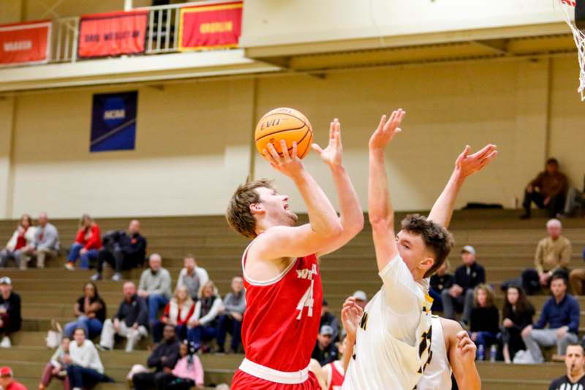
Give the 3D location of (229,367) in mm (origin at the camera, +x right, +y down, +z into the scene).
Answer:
(-949, 2589, 14539)

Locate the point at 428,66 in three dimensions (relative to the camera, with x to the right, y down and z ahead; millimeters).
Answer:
(2778, -2635, 19844)

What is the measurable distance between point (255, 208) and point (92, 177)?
63.6 ft

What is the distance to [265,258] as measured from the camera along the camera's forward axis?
15.5ft

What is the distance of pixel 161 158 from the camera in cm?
2286

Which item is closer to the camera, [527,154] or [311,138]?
[311,138]

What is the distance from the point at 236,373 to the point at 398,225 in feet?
44.3

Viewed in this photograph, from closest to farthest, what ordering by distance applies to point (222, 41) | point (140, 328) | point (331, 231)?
point (331, 231), point (140, 328), point (222, 41)

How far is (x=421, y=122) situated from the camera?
65.3 feet

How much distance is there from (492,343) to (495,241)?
3.92 m

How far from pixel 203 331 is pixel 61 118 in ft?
35.6

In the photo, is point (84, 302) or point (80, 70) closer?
point (84, 302)

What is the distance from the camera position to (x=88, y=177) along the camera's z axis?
23688 millimetres

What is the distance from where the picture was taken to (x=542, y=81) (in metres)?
18.7

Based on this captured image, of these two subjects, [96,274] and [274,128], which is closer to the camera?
[274,128]

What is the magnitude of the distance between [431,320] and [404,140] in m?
15.5

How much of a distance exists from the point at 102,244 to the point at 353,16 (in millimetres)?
6832

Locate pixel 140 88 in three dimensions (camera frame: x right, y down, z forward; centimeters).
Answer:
(-366, -256, 2327)

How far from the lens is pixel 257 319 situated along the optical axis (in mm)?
4801

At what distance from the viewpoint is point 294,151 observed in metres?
4.47

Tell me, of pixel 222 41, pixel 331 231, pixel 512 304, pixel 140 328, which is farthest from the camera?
pixel 222 41

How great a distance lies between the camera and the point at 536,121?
61.1ft

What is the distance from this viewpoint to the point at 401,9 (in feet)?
55.0
